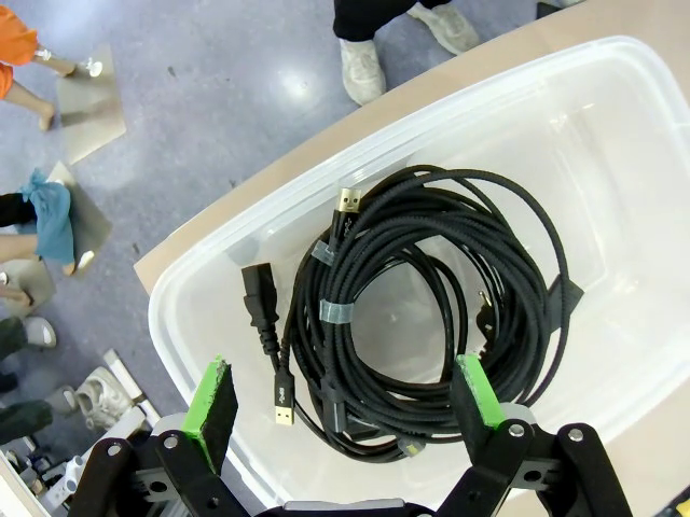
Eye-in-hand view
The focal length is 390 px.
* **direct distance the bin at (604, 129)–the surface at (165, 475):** 31 cm
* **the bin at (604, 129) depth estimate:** 22 cm
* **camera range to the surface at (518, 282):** 20 cm
